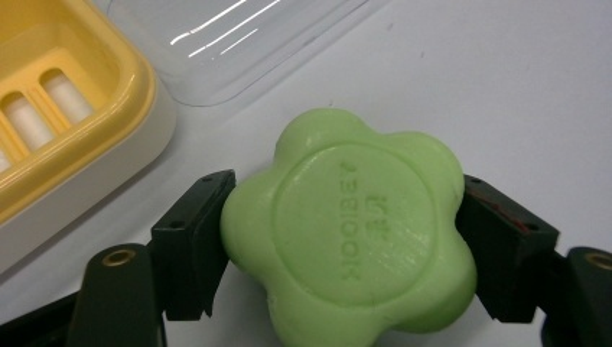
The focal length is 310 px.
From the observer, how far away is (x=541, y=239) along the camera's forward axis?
0.069 m

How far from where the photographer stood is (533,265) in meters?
0.070

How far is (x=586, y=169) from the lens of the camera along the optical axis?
0.546 ft

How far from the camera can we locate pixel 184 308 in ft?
0.238

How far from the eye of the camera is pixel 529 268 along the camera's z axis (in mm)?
70

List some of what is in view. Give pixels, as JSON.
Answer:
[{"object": "yellow dish", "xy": [65, 109]}, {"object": "clear lid", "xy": [230, 36]}, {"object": "green soap", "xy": [350, 232]}]

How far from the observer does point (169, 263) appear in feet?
0.229
